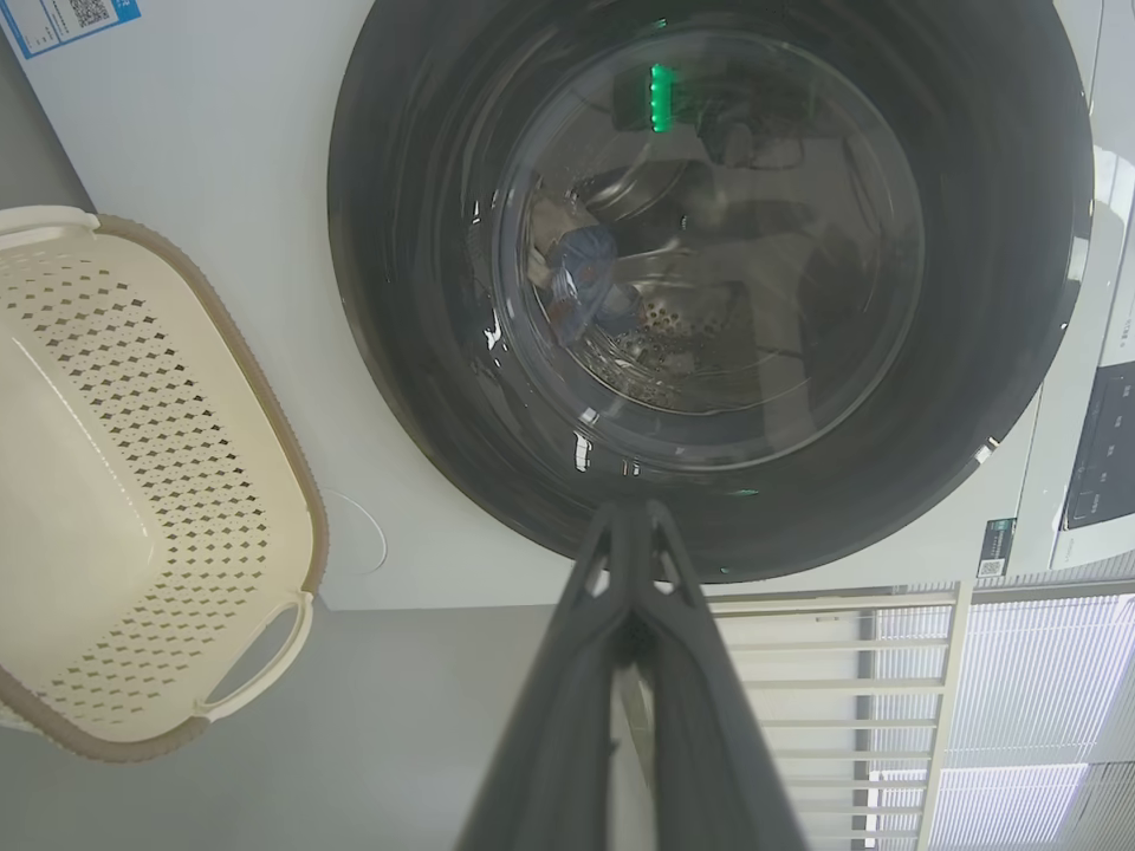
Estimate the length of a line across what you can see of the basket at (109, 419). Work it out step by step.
Physical size ≈ 29.9 cm
Edge pixels: (109, 216), (109, 760)
Apparent size = 760 - 216 = 544 px
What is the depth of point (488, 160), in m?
0.364
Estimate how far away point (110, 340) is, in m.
0.380
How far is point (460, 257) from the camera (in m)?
0.385
